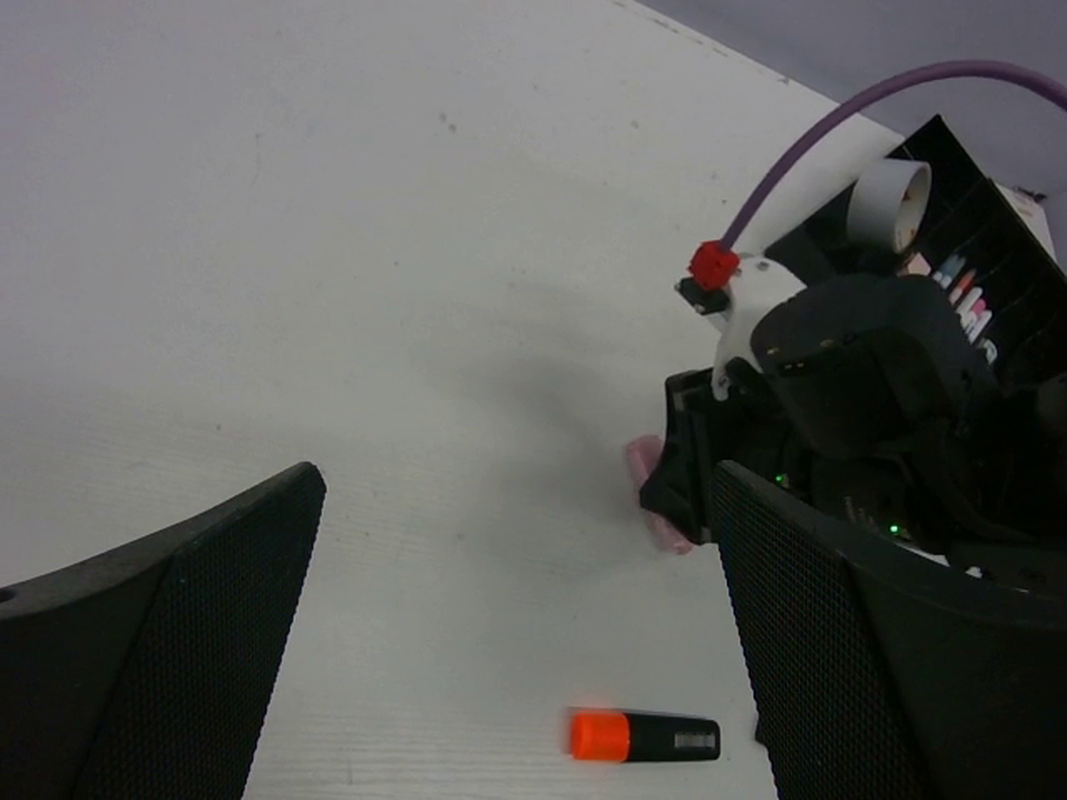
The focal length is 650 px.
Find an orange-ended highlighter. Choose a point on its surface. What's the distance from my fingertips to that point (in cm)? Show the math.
Where the fingertips would meet: pixel (508, 512), depth ≈ 14.8 cm
Orange-ended highlighter: pixel (602, 734), depth ≈ 38.2 cm
Forward = object depth - fingertip depth = 38.2 - 14.8 = 23.4 cm
Right of the fingertips ≈ 4.3 cm
Down from the fingertips ≈ 17.0 cm
Straight-line distance = √(forward² + right² + down²) = √(23.4² + 4.3² + 17.0²) = 29.2 cm
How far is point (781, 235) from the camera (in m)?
0.62
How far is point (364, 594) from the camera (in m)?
0.37
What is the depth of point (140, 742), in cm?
8.7
